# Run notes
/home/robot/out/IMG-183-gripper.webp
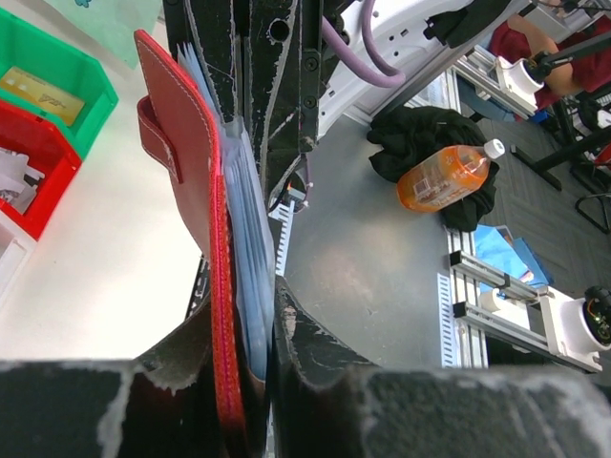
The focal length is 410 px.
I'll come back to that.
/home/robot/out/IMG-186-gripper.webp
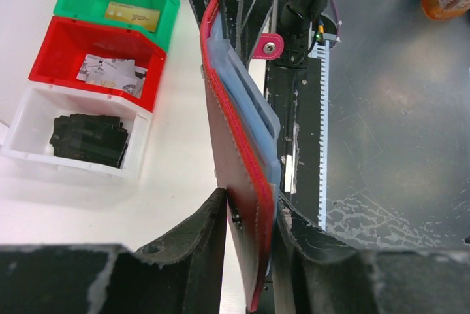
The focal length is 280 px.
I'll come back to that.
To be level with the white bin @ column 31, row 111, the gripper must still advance 25.0 centimetres.
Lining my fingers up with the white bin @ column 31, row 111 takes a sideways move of 33.4 centimetres to the left.
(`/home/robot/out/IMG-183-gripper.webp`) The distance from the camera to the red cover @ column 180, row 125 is 14.0 centimetres.
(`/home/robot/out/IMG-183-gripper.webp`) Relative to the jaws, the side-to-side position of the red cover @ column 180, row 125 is 2.4 centimetres to the left.
